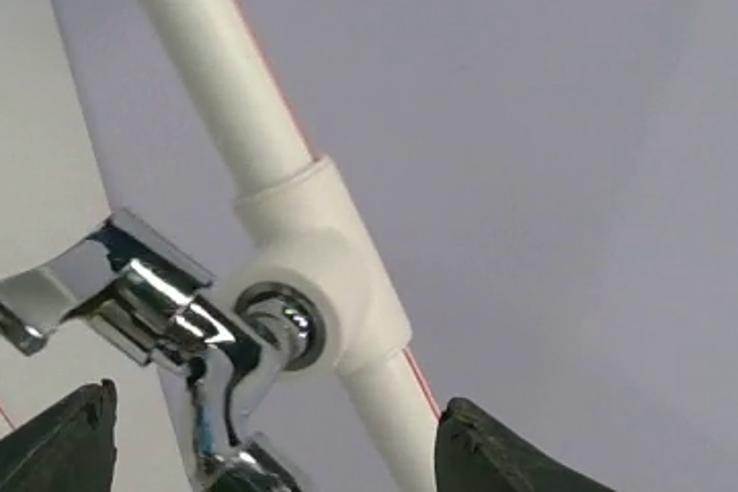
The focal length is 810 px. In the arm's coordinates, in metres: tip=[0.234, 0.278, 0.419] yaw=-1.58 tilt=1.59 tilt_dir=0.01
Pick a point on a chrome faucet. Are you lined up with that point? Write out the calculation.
Chrome faucet: at (121, 279)
Spot straight below the gripper: left of the image
Gap right in the image ≈ -0.012 m (measured parallel to the ground, though from here the point appears right of the landing spot)
Gap up in the image ≈ 0.040 m
Image right, in the arm's axes = (cos(yaw), sin(yaw)) = (cos(-1.58), sin(-1.58)) = (-0.009, -1.000)
Image up, in the arm's axes = (-sin(yaw), cos(yaw)) = (1.000, -0.009)
Move = gap right × image right + gap up × image up = -0.012 × (-0.009, -1.000) + 0.040 × (1.000, -0.009) = (0.040, 0.012) m
Target = tip + move = (0.234, 0.278) + (0.040, 0.012) = (0.274, 0.290) m
Distance to move = √(0.040² + 0.012²) = 0.042 m
Lined up (within 0.02 m)? 0.042 ≥ 0.02, so no
